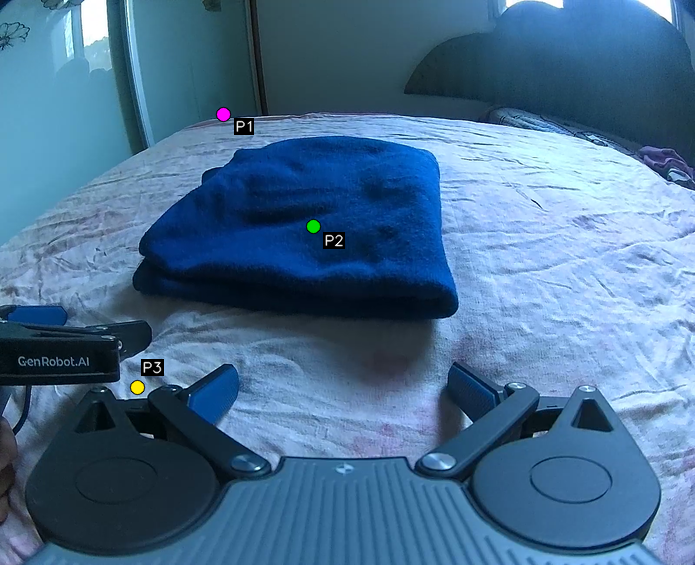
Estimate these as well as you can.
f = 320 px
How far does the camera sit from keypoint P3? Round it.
6 inches
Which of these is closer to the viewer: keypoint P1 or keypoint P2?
Keypoint P2
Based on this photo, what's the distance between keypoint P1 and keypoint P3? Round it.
56 inches
